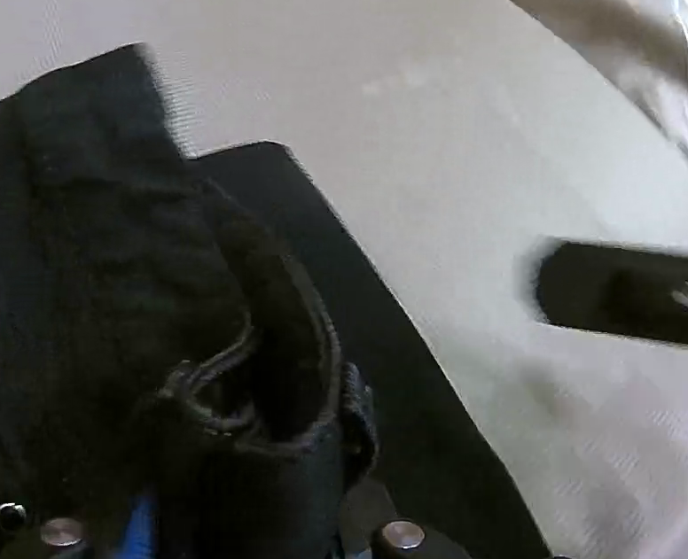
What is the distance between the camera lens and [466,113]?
312 millimetres

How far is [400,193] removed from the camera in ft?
0.806

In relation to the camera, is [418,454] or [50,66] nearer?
[418,454]

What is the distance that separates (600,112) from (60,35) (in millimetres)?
392

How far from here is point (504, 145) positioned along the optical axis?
0.303 m

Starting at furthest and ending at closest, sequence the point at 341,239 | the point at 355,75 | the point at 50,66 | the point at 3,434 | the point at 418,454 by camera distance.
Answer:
the point at 355,75, the point at 50,66, the point at 341,239, the point at 418,454, the point at 3,434

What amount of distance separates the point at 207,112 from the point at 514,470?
20.1 centimetres

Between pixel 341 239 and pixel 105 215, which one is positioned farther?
pixel 341 239

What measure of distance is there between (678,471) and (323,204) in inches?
7.76

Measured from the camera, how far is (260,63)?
0.929 ft

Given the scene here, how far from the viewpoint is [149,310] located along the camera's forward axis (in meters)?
0.122

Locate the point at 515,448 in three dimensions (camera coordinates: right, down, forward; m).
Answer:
(0.063, 0.058, 0.181)

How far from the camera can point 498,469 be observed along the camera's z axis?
0.169 meters

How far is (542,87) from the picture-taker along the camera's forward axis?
0.379 m

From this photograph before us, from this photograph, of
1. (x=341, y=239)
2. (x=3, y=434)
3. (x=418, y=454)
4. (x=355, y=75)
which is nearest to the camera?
(x=3, y=434)

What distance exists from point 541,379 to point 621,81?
1.943 ft

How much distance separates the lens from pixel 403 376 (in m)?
0.181

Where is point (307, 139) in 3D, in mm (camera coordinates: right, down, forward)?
(-16, -66, 251)

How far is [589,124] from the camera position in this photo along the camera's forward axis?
37.0 centimetres

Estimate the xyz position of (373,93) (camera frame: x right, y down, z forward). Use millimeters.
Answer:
(19, -104, 295)

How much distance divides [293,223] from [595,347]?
0.142 m

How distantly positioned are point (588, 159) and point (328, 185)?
0.200 m

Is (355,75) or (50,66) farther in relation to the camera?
(355,75)
